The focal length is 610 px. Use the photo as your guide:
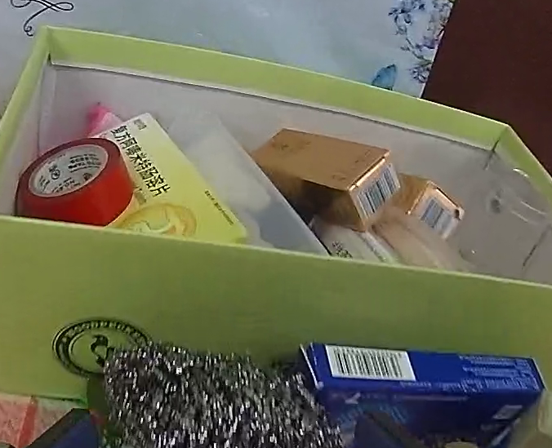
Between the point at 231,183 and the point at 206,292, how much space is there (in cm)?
8.6

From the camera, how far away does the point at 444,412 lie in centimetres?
22.0

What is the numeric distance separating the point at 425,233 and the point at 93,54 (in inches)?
7.39

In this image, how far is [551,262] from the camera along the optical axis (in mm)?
304

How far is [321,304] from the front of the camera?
0.203 metres

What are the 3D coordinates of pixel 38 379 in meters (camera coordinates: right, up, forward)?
(-0.087, -0.057, 0.207)

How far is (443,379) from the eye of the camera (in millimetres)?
213

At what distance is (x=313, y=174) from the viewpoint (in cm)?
27.0

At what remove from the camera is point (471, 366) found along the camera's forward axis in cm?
22.4

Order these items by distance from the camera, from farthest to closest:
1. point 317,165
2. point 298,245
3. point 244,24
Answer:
point 244,24 → point 317,165 → point 298,245

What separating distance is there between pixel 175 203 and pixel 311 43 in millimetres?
154

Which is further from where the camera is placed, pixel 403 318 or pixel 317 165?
pixel 317 165

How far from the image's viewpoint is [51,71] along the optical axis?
290 mm

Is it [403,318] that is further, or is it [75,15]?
[75,15]

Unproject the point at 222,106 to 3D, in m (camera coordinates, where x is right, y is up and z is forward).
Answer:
(-0.028, 0.063, 0.321)

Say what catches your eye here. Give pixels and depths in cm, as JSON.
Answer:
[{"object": "yellow medicine pack", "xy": [173, 188], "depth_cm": 25.0}, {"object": "green box", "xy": [300, 290], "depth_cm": 19.7}, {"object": "red tape roll", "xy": [75, 192], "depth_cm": 23.1}, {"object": "steel-wool scourer", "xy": [214, 413], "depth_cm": 17.0}, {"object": "blue carton", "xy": [422, 384], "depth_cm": 20.8}]

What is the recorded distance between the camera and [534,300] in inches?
8.75
